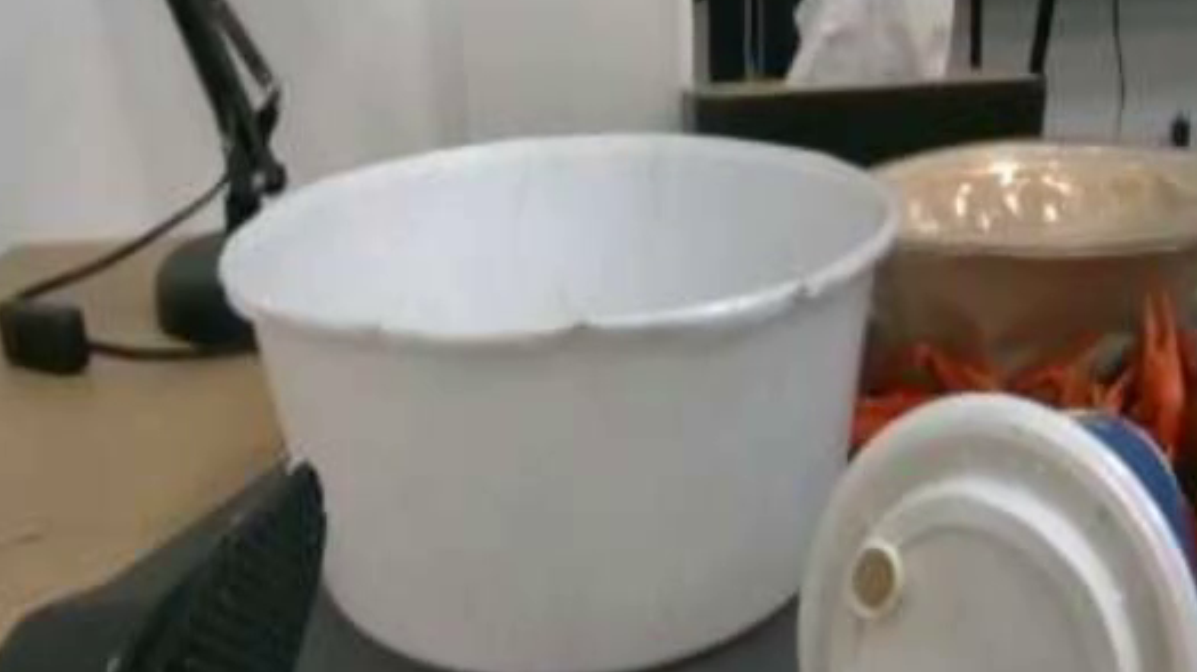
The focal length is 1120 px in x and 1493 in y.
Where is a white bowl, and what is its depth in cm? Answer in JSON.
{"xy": [565, 362], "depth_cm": 28.5}
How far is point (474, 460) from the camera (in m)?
0.298
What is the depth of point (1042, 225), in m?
0.553
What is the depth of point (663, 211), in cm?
48.0
